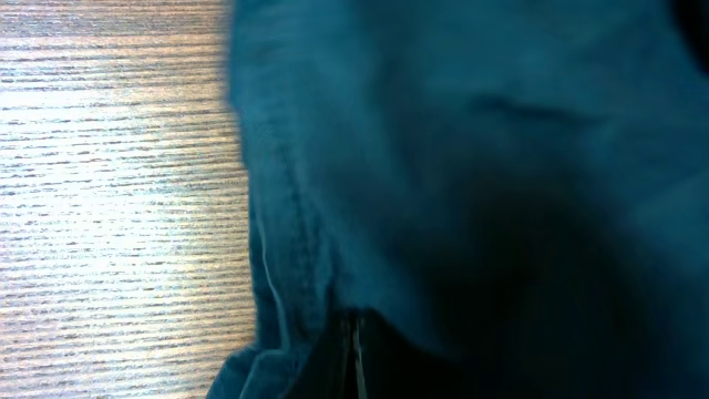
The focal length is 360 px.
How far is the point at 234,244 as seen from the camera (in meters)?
0.10

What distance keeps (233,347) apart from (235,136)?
57 mm

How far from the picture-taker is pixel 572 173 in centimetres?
11.2

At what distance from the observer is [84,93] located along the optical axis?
0.09m

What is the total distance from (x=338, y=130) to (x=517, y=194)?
0.06m

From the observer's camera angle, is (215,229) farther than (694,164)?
No

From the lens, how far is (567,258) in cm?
11.1

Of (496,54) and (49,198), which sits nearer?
(49,198)

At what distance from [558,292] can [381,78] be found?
0.277 feet

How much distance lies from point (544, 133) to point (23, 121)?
145 mm

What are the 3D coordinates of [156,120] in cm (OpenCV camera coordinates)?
(-5.3, -2.1, 9.5)

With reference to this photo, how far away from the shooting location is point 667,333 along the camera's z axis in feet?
0.37

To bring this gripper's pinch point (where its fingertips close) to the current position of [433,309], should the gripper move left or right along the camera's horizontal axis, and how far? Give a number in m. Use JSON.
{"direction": "right", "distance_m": 0.024}

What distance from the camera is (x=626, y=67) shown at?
117mm

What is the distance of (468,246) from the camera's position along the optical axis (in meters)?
0.11

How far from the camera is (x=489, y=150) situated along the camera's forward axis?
0.358ft

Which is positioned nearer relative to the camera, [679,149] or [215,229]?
[215,229]

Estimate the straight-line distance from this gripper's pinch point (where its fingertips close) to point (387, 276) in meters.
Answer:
0.02

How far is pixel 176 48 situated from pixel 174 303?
2.70 inches

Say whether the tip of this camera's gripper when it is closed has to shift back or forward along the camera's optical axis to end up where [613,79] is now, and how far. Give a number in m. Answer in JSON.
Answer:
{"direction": "forward", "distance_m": 0.021}

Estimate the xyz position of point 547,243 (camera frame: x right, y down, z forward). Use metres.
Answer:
(0.059, 0.013, 0.110)

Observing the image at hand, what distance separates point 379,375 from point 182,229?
0.213ft

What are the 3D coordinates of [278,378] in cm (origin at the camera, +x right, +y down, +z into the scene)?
(-2.1, 4.9, 9.8)

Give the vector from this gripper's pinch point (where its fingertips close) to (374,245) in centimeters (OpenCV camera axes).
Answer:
(0.7, -2.1, 0.8)

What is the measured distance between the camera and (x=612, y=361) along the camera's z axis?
11.1 centimetres
